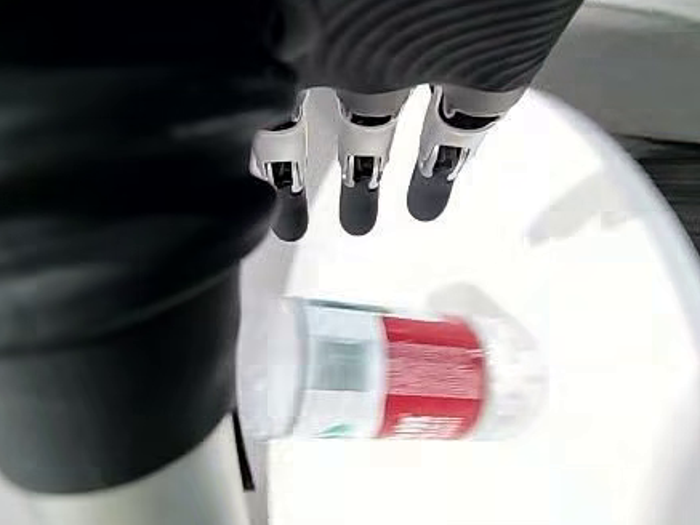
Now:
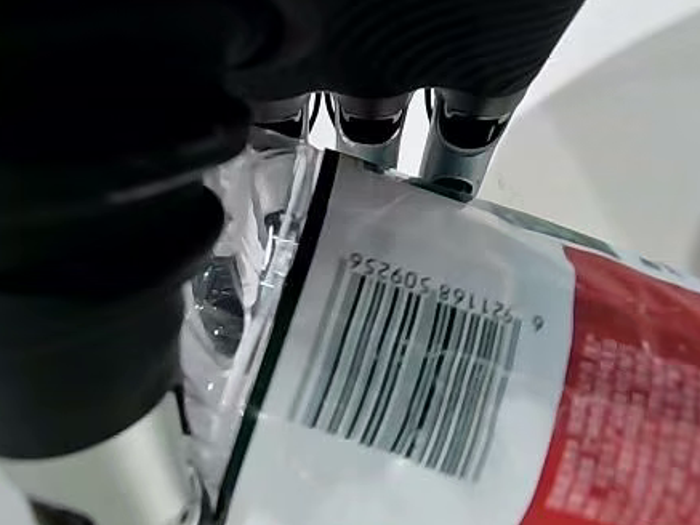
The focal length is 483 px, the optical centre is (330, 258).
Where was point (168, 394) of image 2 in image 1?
on the gripper
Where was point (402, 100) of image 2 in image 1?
on the gripper
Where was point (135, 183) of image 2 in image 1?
on the gripper
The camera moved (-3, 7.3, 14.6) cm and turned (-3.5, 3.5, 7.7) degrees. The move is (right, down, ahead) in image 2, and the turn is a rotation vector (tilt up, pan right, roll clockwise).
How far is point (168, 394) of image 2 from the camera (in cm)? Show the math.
Match in image 1: it moves with the camera, so can't triangulate
Depth ~ 6.7 cm
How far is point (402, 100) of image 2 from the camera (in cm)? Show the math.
Match in image 1: it moves with the camera, so can't triangulate
Depth ~ 10.7 cm
